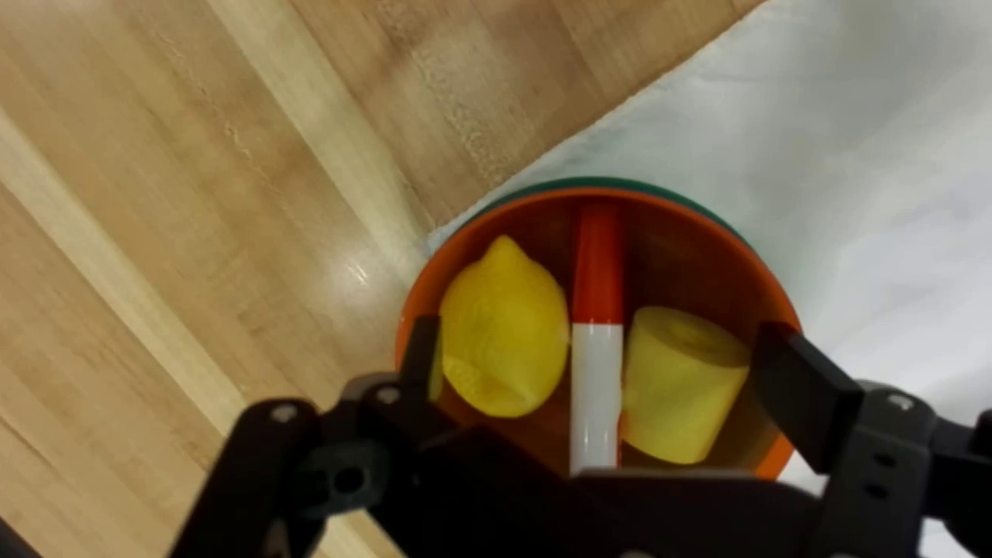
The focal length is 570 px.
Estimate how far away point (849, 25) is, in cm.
17.9
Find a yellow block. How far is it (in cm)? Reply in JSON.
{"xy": [690, 395], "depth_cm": 16.9}
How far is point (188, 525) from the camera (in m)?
0.080
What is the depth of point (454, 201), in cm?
21.9
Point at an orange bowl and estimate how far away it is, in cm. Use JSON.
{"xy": [666, 240], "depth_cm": 18.4}
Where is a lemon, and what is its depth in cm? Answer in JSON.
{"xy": [504, 329], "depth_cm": 16.9}
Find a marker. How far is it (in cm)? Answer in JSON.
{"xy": [596, 387], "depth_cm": 17.2}
